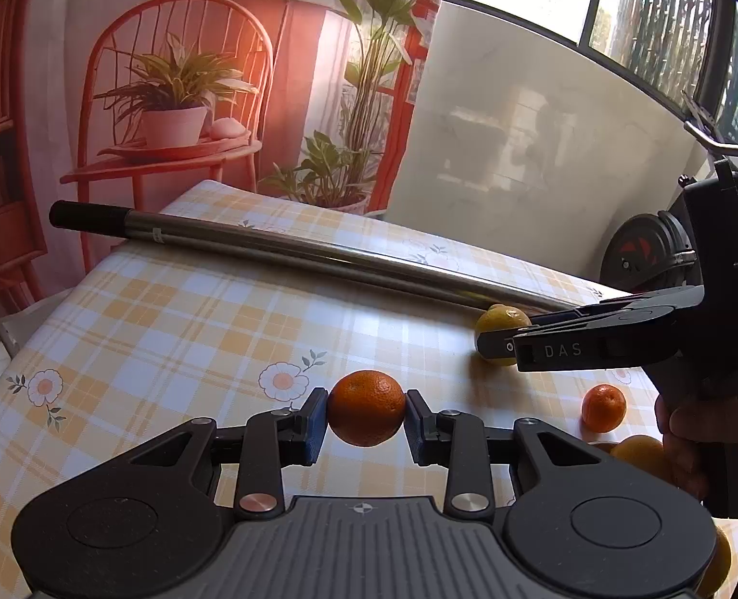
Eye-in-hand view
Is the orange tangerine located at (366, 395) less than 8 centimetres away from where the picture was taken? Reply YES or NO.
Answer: NO
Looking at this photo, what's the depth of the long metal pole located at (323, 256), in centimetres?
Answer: About 30.2 centimetres.
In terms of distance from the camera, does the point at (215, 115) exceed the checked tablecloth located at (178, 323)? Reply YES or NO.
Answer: YES
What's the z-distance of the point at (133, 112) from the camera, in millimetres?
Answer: Roughly 510 millimetres from the viewpoint.
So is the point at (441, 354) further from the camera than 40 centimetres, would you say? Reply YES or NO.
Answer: NO
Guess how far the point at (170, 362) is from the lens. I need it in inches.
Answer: Estimated at 8.0 inches.
